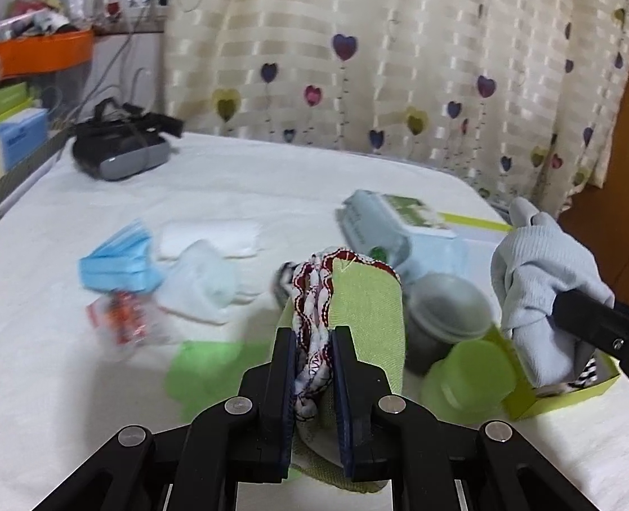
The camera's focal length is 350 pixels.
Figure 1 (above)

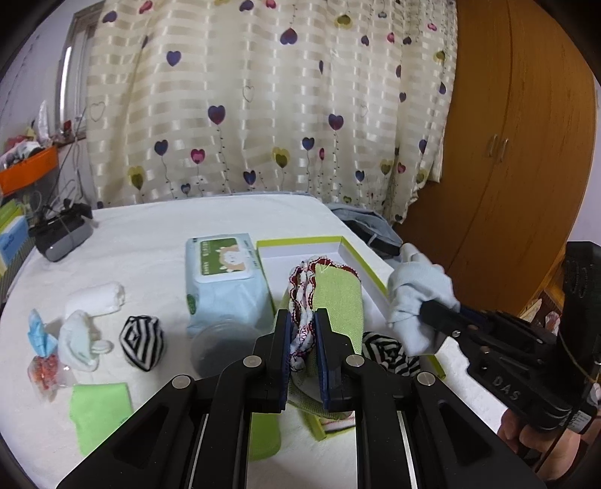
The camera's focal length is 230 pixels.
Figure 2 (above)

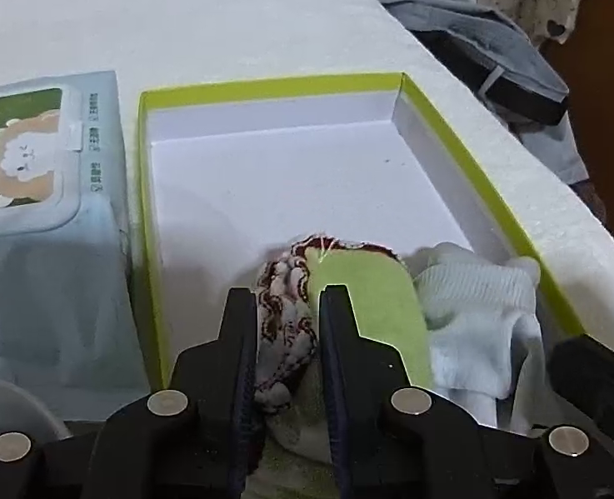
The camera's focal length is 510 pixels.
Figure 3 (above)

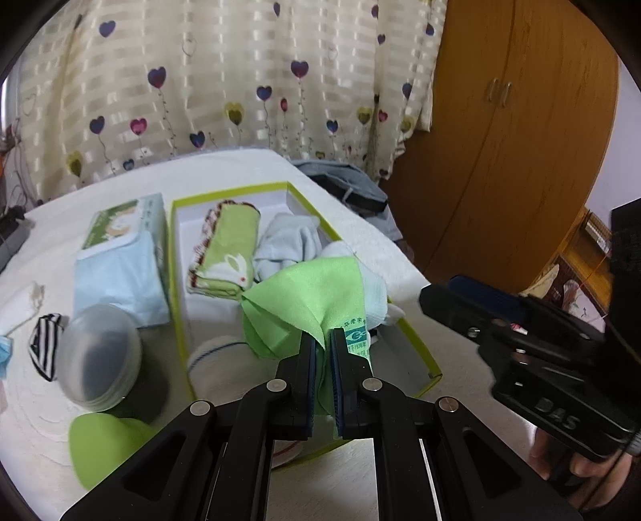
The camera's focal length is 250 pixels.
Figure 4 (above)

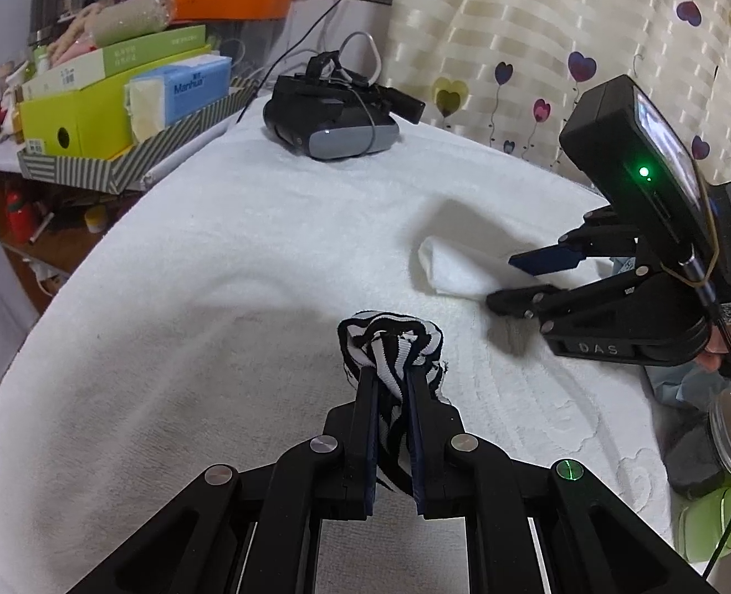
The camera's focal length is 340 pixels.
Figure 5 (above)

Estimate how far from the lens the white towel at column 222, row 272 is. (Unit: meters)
about 0.199 meters
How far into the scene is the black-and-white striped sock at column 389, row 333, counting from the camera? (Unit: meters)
about 0.122 meters
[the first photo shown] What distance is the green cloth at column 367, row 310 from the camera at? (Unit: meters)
about 0.149 meters
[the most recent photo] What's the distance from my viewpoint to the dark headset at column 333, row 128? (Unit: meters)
about 0.293 meters
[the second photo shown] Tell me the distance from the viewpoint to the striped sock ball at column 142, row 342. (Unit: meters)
about 0.187 meters
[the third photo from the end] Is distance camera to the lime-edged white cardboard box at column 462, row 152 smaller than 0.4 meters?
yes
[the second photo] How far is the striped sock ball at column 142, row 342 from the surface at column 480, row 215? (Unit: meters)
about 1.053 meters
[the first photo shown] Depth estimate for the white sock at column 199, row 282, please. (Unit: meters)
about 0.245 meters
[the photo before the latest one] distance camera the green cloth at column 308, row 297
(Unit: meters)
about 0.134 meters
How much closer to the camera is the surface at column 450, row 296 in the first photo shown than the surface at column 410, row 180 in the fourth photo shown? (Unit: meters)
0.673 meters
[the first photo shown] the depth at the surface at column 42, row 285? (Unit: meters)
about 0.241 meters
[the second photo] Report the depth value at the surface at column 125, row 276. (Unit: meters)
about 0.281 meters
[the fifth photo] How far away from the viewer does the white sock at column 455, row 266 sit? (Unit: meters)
about 0.207 meters
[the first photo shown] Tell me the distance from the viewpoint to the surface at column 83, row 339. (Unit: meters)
about 0.216 meters
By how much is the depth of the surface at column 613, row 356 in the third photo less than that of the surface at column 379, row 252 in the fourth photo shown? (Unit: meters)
0.161 meters
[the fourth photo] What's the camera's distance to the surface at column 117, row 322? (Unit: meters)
about 0.108 meters
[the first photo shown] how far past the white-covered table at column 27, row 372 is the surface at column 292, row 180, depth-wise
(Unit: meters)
about 0.317 meters
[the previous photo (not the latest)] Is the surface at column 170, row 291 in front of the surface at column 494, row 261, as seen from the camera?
yes
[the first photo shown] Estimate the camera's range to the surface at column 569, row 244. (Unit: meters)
about 0.135 meters
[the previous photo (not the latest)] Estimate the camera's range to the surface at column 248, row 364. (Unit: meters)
about 0.119 meters
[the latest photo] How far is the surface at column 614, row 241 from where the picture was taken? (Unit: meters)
about 0.165 meters
